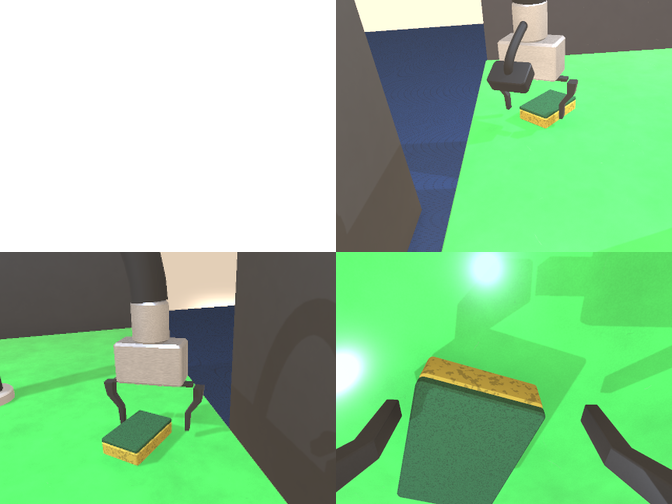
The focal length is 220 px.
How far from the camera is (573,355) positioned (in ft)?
0.404

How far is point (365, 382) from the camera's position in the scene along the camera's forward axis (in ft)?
0.411

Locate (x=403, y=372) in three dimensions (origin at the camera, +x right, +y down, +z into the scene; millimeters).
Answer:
(-58, -3, 123)

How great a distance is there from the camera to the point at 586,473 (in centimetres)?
18.0

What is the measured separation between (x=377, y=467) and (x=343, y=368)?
3.58 inches

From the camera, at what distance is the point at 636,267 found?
0.333 feet

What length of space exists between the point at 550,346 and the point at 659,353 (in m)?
0.058

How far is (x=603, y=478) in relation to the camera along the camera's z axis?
18.5cm

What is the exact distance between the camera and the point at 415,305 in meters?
0.104

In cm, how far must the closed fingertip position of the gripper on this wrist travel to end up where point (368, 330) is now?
7.7

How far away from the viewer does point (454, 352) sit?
11.8cm

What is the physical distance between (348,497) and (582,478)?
0.673 feet

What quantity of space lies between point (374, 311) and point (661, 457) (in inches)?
8.23

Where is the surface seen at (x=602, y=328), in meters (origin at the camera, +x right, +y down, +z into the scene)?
(0.048, -0.025, 0.116)

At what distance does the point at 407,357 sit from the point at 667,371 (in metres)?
0.144

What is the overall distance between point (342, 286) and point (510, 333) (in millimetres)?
82

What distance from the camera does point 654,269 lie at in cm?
10.2

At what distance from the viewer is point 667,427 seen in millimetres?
156

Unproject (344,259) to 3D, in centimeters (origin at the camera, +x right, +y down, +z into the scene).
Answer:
(-7.0, -5.2, 9.1)
